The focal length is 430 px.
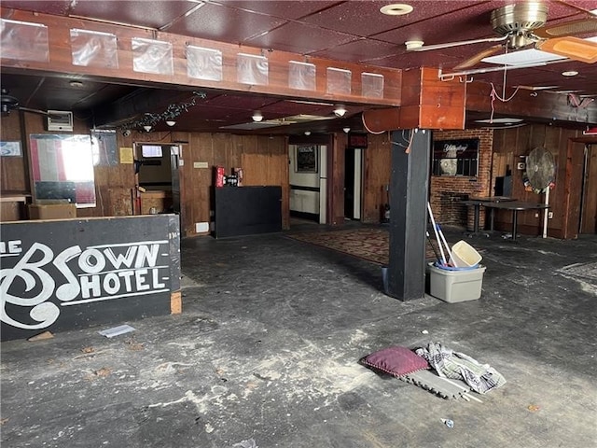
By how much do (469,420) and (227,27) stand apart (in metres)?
3.02

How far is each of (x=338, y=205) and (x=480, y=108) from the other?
577cm

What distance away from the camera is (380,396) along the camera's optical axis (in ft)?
9.79

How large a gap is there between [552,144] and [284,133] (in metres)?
5.61

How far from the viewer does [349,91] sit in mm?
4148

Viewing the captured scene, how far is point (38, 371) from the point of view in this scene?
10.9 feet

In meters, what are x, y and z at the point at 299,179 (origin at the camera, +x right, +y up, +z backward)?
(0.04, 1.22, -11.98)

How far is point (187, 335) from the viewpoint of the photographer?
401 centimetres

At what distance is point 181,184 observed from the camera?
8898mm

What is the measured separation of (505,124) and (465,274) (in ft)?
17.1

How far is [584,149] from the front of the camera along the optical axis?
8.94 meters

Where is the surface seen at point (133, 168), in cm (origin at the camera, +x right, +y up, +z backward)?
(-312, 105, -823)

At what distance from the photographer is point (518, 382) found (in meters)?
3.17

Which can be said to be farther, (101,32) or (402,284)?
(402,284)

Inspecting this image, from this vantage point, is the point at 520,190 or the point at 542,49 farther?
the point at 520,190

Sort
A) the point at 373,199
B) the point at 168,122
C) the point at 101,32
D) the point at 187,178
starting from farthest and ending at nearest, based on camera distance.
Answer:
the point at 373,199, the point at 187,178, the point at 168,122, the point at 101,32

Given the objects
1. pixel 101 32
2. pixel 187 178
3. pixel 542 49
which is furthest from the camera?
pixel 187 178

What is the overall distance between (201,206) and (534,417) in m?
7.64

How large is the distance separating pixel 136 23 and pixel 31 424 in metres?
2.65

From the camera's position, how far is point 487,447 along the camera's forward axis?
243cm

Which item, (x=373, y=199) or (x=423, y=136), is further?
(x=373, y=199)

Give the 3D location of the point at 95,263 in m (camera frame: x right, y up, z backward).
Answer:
(-1.96, -0.38, -4.21)

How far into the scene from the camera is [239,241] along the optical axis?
342 inches
